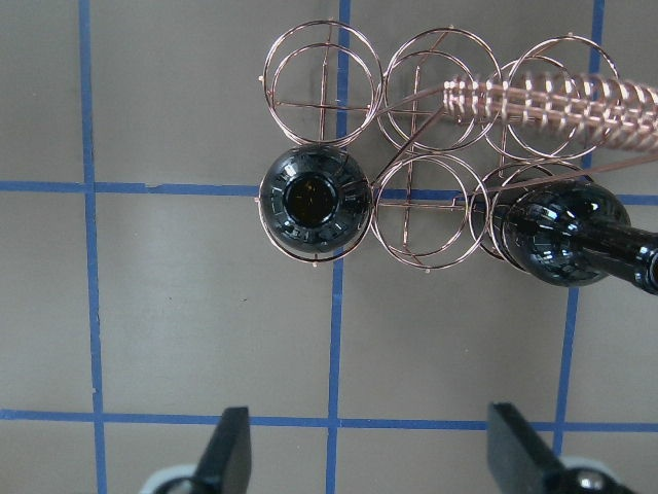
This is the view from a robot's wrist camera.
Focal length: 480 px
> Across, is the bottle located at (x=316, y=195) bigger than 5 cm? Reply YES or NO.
YES
